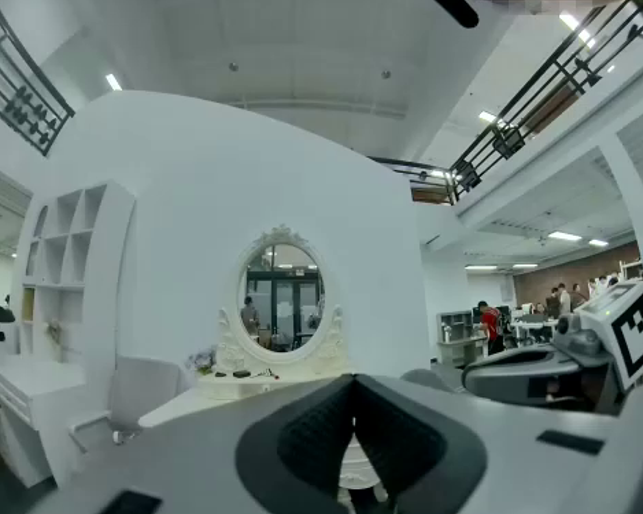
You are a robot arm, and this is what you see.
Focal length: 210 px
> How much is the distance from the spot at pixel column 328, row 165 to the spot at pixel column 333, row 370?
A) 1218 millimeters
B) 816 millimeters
A
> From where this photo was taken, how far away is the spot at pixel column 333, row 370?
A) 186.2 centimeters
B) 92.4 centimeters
B
